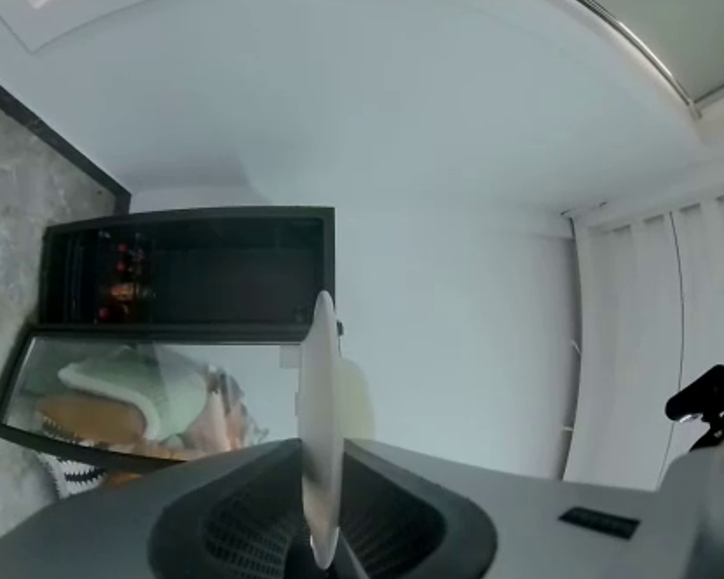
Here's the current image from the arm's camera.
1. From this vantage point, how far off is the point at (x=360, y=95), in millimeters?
680mm
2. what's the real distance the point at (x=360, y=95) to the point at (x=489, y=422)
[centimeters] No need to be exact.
161cm
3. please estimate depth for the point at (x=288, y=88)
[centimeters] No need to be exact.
62cm
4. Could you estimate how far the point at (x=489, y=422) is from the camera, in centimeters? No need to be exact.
132cm
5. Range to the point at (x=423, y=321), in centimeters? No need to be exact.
126cm
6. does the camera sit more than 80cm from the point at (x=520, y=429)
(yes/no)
yes
